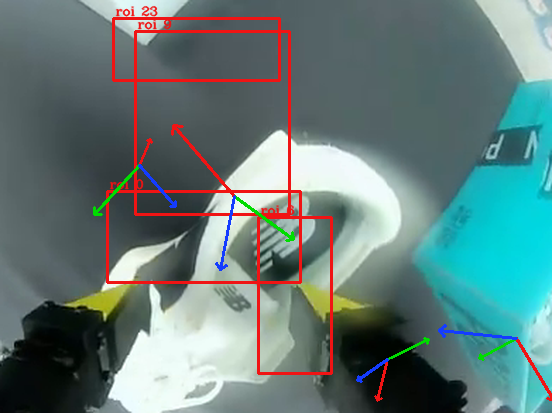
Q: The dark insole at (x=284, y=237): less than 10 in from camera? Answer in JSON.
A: {"result": true}
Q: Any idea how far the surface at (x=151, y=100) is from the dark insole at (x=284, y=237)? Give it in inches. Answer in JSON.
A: {"result_in": 5.6}
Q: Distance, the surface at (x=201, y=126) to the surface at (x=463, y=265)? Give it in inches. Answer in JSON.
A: {"result_in": 9.7}
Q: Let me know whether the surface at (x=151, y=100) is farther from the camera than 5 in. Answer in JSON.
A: {"result": true}
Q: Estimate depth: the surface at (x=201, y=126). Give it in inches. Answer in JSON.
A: {"result_in": 8.5}
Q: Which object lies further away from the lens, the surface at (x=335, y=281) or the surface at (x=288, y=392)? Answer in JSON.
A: {"result": "surface at (x=288, y=392)"}
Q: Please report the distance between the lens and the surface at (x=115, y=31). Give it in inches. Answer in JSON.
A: {"result_in": 7.2}
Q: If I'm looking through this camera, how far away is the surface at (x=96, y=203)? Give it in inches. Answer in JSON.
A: {"result_in": 8.3}
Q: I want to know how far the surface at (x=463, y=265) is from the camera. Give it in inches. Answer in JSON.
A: {"result_in": 8.5}
